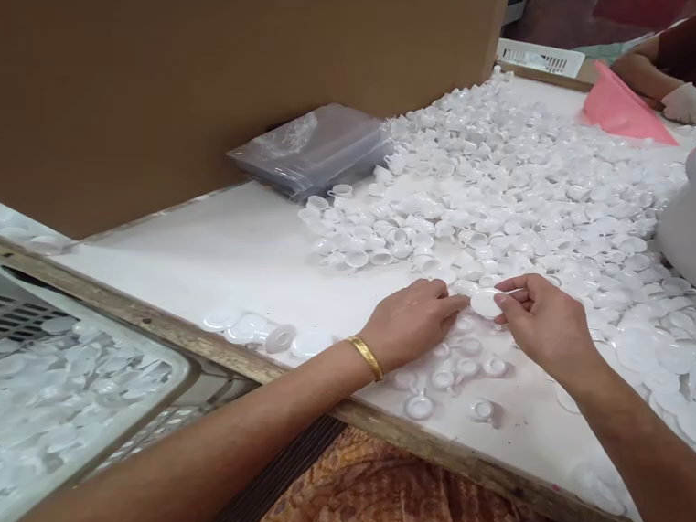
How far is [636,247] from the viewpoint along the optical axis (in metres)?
0.314

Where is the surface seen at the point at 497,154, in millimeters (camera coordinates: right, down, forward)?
(269, -260, 490)

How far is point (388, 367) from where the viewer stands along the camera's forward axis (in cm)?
23.2

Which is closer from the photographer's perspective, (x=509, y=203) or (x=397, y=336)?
(x=397, y=336)

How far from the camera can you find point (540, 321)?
7.74 inches

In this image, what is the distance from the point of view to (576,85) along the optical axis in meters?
0.709

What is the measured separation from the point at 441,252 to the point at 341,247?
13.4 centimetres

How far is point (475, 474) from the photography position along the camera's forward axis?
201mm

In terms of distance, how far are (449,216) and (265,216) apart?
0.850 feet

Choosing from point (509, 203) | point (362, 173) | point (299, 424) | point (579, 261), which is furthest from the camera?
point (362, 173)

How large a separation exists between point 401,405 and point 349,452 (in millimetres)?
157

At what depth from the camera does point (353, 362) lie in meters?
0.227

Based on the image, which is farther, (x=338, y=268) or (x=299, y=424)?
(x=338, y=268)

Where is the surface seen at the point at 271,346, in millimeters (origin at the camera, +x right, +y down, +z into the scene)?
(-72, 114, 318)

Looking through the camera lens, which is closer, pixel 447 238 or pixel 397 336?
pixel 397 336

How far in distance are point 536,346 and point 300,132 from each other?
1.548 feet

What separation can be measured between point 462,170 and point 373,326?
0.423m

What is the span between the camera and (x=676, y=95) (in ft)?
1.824

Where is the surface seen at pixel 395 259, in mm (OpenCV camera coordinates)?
(64, -4, 387)

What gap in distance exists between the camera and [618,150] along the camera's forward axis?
0.455m

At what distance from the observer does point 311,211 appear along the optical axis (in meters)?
0.454

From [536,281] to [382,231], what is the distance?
228 mm

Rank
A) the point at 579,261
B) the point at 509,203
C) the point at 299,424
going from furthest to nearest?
the point at 509,203 > the point at 579,261 > the point at 299,424
